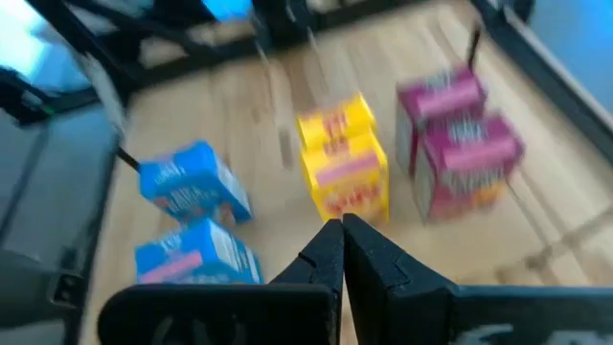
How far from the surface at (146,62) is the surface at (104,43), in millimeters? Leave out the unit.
101
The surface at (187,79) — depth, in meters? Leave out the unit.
0.672
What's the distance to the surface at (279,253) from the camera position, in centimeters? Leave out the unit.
37.1
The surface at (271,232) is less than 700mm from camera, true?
yes
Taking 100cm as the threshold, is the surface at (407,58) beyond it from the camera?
no
